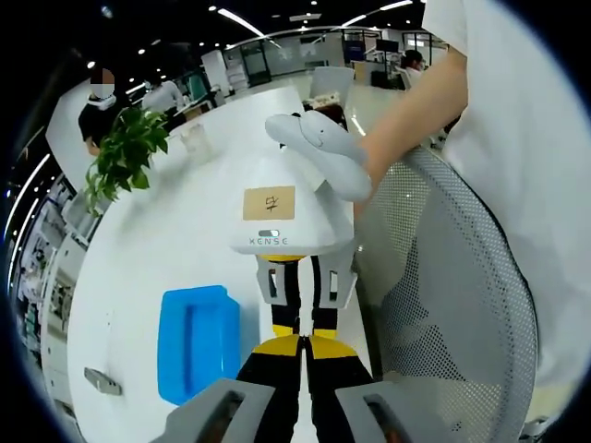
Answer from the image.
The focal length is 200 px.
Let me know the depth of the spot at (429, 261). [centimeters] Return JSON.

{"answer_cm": 19.2}

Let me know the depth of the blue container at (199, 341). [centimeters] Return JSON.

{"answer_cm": 23.2}

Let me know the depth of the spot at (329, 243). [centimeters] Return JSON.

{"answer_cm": 8.6}

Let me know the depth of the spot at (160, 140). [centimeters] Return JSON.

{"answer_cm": 42.6}

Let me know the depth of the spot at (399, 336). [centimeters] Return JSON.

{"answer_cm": 21.5}

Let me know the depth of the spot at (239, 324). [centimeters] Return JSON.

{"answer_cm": 24.6}

